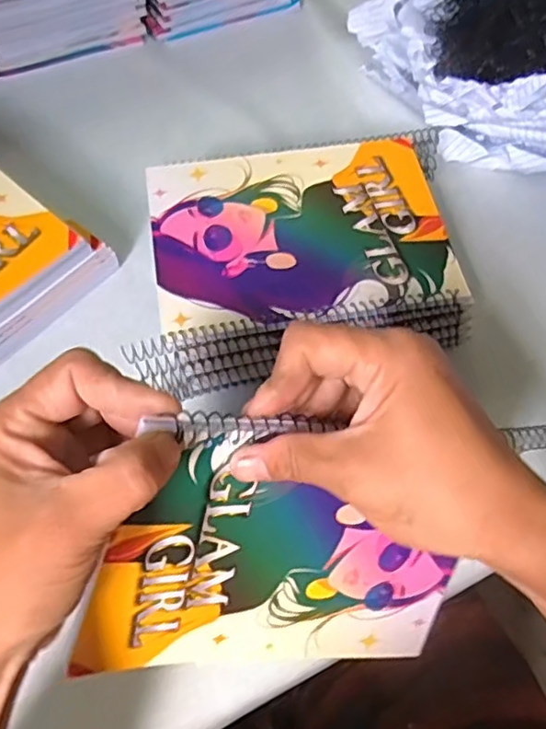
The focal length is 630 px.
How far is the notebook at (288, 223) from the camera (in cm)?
43.0
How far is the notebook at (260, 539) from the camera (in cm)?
29.9
